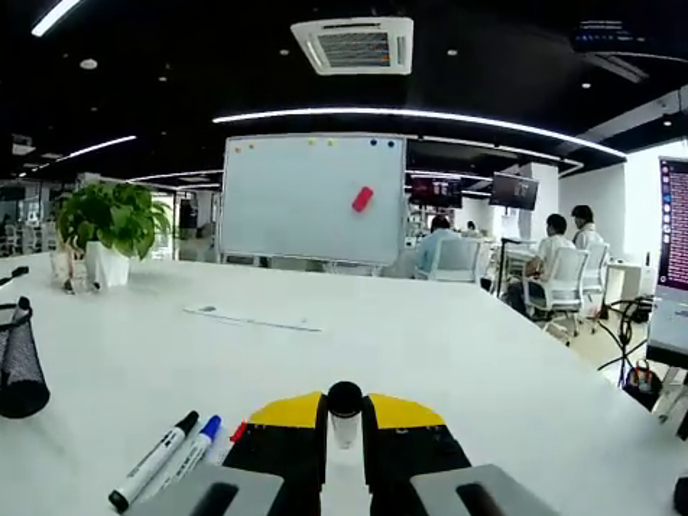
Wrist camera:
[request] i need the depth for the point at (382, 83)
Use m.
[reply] 3.20 m.
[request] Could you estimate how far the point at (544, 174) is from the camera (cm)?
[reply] 545 cm.
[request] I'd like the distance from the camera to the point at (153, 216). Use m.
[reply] 0.74 m.
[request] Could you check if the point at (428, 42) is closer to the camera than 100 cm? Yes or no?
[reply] No.
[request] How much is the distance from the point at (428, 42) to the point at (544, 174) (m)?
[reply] 4.79 m.
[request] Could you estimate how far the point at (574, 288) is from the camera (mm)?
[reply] 2366 mm.
